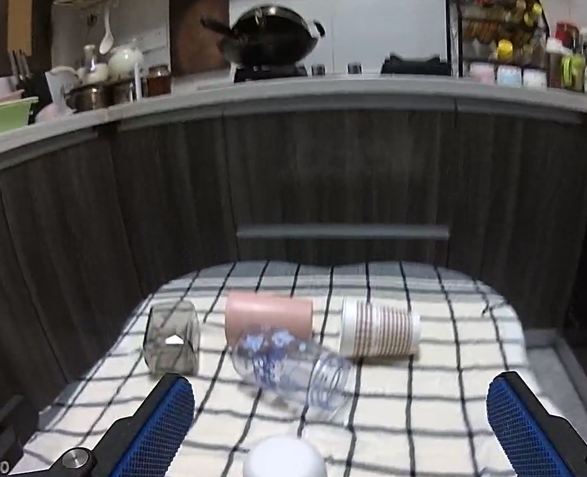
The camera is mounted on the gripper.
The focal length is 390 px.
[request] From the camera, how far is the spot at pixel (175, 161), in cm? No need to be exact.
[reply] 107
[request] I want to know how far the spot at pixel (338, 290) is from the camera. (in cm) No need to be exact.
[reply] 63
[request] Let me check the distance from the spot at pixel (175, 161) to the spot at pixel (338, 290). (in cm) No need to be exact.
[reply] 68
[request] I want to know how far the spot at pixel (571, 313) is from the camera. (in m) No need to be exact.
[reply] 0.93
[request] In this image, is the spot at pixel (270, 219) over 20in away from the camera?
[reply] yes
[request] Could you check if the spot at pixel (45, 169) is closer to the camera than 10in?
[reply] no
